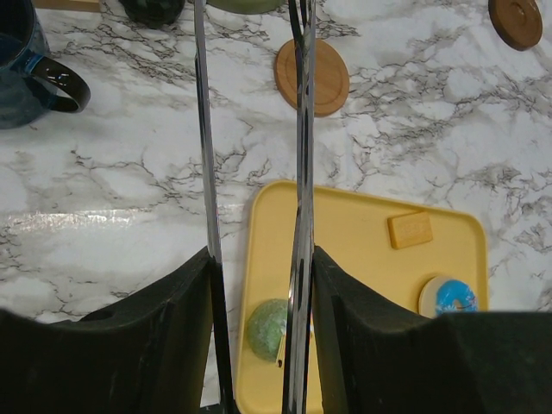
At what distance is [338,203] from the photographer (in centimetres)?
35.8

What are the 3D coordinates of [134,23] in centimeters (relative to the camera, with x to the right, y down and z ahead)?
(-13.2, -17.2, 30.6)

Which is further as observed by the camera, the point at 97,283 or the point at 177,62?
the point at 177,62

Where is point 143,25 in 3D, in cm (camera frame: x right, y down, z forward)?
(-12.5, -17.2, 30.9)

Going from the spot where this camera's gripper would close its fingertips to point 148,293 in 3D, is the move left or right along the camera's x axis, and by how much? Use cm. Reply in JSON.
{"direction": "left", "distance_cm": 2.9}

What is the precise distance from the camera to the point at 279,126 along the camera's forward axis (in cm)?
34.8

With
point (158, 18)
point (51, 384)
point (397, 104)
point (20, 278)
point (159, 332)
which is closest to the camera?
point (51, 384)

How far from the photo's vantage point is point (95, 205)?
0.275m

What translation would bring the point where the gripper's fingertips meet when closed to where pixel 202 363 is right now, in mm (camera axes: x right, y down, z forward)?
(-20, 34, -34)

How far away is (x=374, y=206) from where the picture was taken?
37.5 cm

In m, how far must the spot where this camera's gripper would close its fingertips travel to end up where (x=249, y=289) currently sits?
0.171

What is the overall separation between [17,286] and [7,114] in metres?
0.125

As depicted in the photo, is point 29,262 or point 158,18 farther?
point 158,18

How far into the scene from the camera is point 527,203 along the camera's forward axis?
1.579 feet

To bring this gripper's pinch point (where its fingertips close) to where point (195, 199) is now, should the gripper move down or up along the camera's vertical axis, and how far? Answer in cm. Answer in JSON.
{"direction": "up", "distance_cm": 2.9}

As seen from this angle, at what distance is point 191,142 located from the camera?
1.023 ft

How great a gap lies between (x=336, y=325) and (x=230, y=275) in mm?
236

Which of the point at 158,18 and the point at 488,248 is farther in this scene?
the point at 488,248

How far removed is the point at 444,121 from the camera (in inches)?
17.35

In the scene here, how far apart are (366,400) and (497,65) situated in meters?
0.593

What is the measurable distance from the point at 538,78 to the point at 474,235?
31.7 cm

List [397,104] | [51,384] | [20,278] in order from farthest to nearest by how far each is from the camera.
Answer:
[397,104] → [20,278] → [51,384]

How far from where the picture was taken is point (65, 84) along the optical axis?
0.210 m

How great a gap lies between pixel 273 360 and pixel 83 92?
25.0 cm

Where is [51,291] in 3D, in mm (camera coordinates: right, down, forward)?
(-173, 61, 255)

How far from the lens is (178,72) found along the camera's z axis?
0.316m
